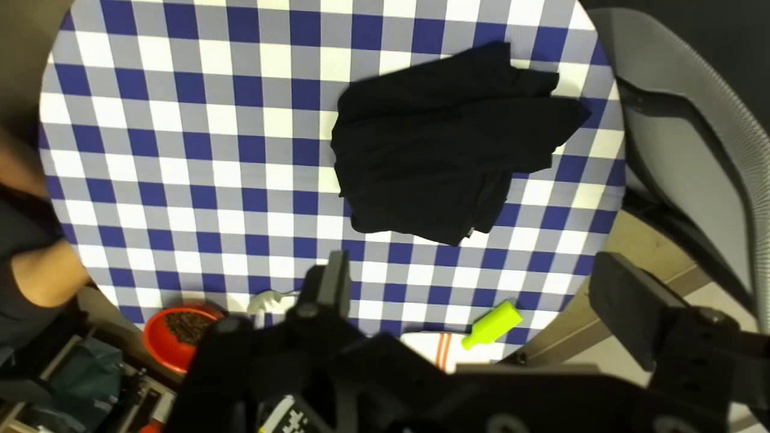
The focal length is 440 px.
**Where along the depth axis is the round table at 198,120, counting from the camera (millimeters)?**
662 mm or so.

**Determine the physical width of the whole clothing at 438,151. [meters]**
About 0.381 m across.

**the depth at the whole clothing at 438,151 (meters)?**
The depth is 0.648 m.

